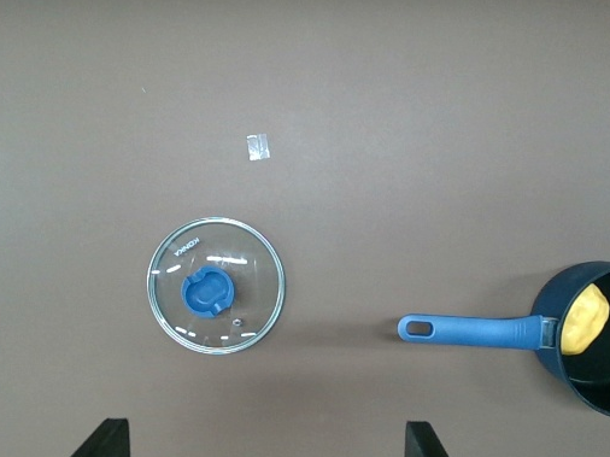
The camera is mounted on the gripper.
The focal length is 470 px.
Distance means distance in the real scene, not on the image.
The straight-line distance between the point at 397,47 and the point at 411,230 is 0.223 metres.
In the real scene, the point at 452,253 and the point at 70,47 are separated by 0.539 metres, point to point.
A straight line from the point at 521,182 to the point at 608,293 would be 0.174 metres long.
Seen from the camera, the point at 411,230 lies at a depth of 0.582 metres.
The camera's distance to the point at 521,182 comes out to 0.577 metres.
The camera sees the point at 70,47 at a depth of 0.585 metres.
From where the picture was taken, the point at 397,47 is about 0.576 metres away.
